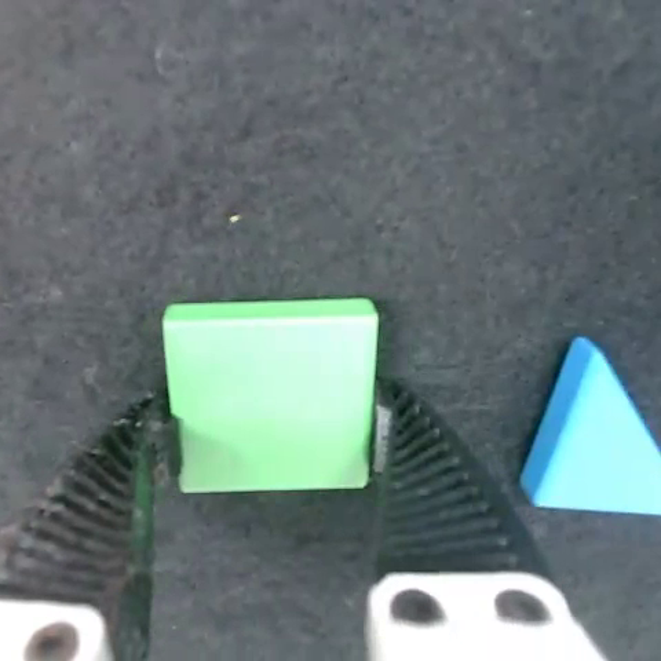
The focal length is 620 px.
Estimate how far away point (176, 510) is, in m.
0.14
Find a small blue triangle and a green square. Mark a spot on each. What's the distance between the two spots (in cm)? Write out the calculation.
Small blue triangle: at (599, 441), depth: about 12.1 cm
Green square: at (269, 365), depth: about 10.5 cm
Gap in the image plane: about 6.6 cm
Depth gap = 12.1 - 10.5 = 1.6 cm
Total distance = sqrt(gap in the image plane^2 + depth gap^2) = sqrt(6.6^2 + 1.6^2) = 6.8 cm
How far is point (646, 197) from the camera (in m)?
0.11
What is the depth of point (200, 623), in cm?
15.0
